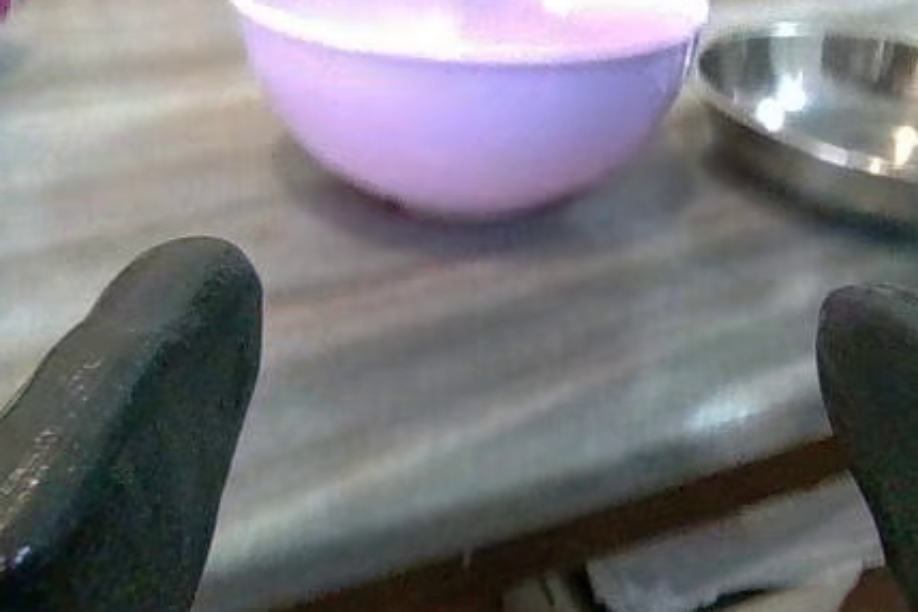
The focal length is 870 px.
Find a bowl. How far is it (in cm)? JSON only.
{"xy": [465, 73], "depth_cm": 20.9}
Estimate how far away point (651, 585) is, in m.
0.732
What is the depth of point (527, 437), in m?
0.187
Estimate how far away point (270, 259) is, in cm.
24.1
